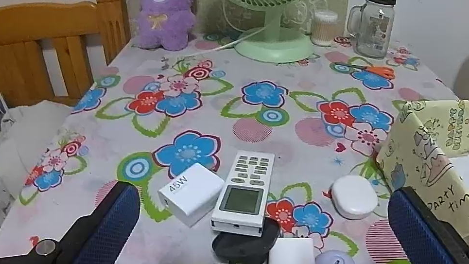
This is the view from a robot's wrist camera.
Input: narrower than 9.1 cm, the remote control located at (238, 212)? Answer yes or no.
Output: Yes
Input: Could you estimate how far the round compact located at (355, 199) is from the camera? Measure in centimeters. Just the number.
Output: 28.5
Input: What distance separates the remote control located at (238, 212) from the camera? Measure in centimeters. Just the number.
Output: 24.7
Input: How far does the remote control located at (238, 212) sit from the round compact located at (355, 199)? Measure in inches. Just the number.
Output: 4.8
